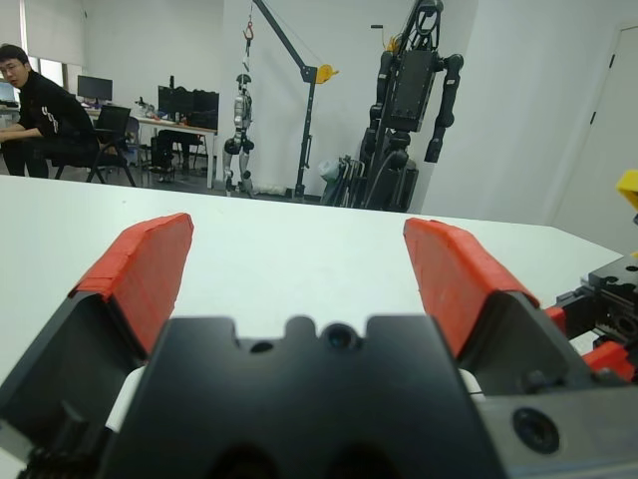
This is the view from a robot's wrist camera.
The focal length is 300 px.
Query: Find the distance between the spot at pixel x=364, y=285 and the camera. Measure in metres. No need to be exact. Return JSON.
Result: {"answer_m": 0.4}
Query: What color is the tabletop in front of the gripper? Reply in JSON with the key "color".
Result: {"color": "white"}
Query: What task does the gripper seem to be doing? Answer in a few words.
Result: None visible; the gripper is open and empty.
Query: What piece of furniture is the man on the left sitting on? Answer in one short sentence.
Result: The man is sitting on a black chair.
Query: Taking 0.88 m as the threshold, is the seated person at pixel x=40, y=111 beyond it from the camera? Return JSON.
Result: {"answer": true}
